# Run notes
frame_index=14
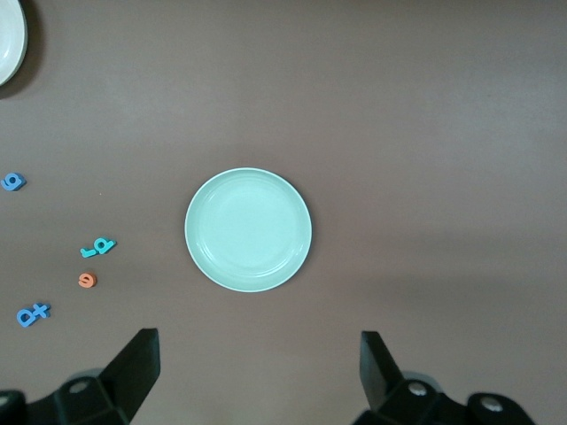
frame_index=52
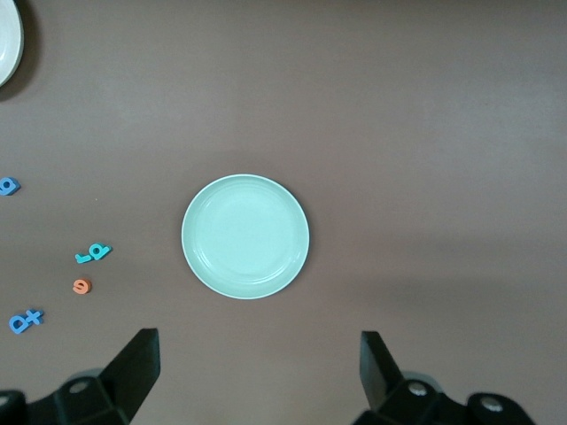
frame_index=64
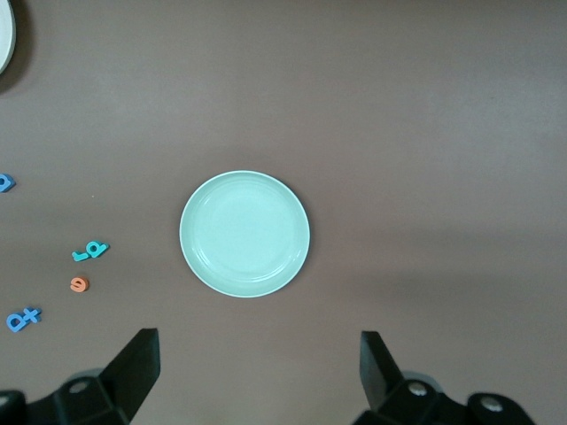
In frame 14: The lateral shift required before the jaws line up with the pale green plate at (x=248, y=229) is 5 cm to the left.
